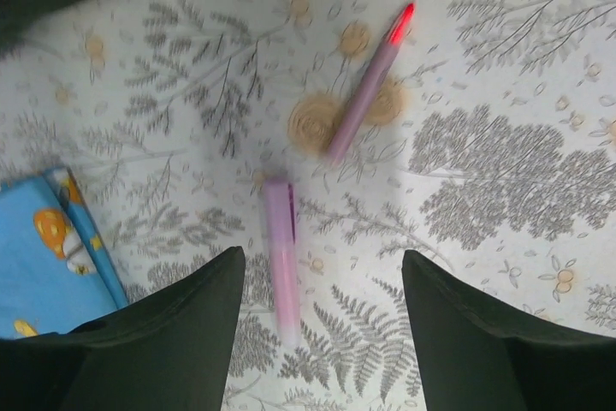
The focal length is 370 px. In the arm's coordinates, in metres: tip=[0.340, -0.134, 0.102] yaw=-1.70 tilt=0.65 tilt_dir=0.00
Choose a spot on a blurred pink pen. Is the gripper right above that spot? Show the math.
Blurred pink pen: at (280, 257)
Spot straight below the gripper: (342, 204)
Gap right in the image ~ -0.039 m
Gap up in the image ~ -0.032 m
Image right, in the arm's axes = (cos(yaw), sin(yaw)) = (cos(-1.70), sin(-1.70)) = (-0.129, -0.992)
Image up, in the arm's axes = (-sin(yaw), cos(yaw)) = (0.992, -0.129)
Move = gap right * image right + gap up * image up = -0.039 * (-0.129, -0.992) + (-0.032) * (0.992, -0.129) = (-0.027, 0.043) m
New position = tip + move = (0.340, -0.134) + (-0.027, 0.043) = (0.313, -0.091) m
Length of the move = sqrt((-0.027)**2 + 0.043**2) = 0.051 m
Lined up (within 0.02 m)? 0.051 >= 0.02, so no
